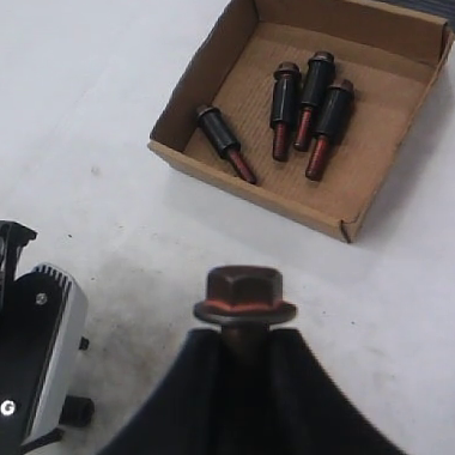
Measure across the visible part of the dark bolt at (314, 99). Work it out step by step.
True size ≈ 7.6 cm
Endpoints: (303, 151), (325, 52)
Apparent size = √((325 − 303)² + (151 − 52)²) = 101 px
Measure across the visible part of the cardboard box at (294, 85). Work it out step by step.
True size ≈ 16.0 cm
Endpoints: (206, 41), (401, 140)
Apparent size = √((401 − 206)² + (140 − 41)²) = 219 px
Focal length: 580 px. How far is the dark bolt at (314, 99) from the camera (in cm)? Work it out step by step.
Depth = focal length × true size ÷ apparent size = 580 × 7.6 ÷ 101 = 43.6 cm
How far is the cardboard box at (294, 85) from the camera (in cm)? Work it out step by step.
Depth = focal length × true size ÷ apparent size = 580 × 16.0 ÷ 219 = 42.4 cm
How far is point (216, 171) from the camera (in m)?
0.385
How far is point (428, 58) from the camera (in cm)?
40.7
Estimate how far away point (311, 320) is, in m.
0.371
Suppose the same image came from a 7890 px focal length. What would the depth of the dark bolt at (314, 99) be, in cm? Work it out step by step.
Depth = focal length × true size ÷ apparent size = 7890 × 7.6 ÷ 101 = 593.7 cm
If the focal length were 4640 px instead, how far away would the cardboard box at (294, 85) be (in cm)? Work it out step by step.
Depth = focal length × true size ÷ apparent size = 4640 × 16.0 ÷ 219 = 339.0 cm
